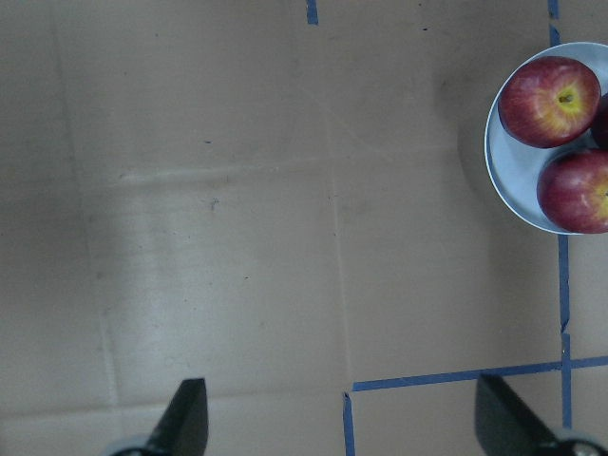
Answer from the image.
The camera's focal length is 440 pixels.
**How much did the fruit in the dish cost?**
I can't tell what it cost just from looking at it.

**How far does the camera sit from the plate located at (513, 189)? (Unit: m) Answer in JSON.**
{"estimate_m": 0.440}

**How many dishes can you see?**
I can see one dish.

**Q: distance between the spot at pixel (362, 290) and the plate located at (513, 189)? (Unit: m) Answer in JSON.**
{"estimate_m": 0.182}

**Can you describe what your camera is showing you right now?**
I'm looking down at a mostly bare, pale brownish surface with faint lines and strips of blue tape on it. At the upper right, a light-coloured round dish holding red fruit is partly cut off by the edge of the picture. The dark tips of my gripper show along the bottom.

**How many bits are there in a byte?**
Eight bits.

